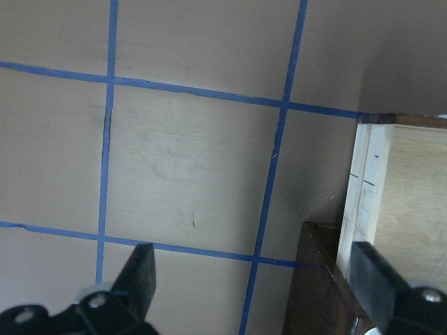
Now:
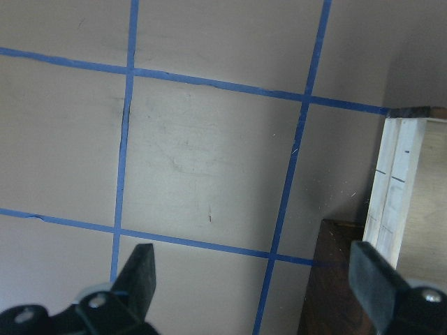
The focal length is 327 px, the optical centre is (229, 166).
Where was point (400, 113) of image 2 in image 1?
[370, 119]
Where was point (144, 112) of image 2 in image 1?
[126, 120]
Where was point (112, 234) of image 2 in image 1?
[96, 242]
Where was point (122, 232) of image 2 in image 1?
[106, 239]
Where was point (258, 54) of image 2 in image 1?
[237, 62]
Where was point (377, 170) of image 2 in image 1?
[351, 174]
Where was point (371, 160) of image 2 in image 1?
[348, 164]
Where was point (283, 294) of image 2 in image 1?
[267, 296]
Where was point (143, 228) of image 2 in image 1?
[127, 235]
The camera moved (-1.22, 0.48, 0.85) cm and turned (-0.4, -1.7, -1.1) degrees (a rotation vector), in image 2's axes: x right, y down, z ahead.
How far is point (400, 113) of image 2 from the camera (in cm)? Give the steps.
Match in image 1: (370, 119)
Lens distortion: small
With the camera's turn undone = (370, 119) rotated by (0.4, 1.7, 1.1) degrees = (383, 119)
Disparity in x = 383 - 400 = -17 px
Pixels from centre = 383 - 229 = 154 px
Depth = (focal length · move right - pixels from centre · move ahead) / disparity = (327 · (-1.22) - 154 · 0.85) / (-17) = (-398.94 - 130.9) / (-17) = -529.84 / (-17) = 31.2 cm
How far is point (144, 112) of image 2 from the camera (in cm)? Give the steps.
Match in image 1: (126, 120)
Lens distortion: small
With the camera's turn undone = (126, 120) rotated by (0.4, 1.7, 1.1) degrees = (137, 116)
Disparity in x = 137 - 144 = -7 px, too small to triangulate
Depth ≈ 45.0 cm
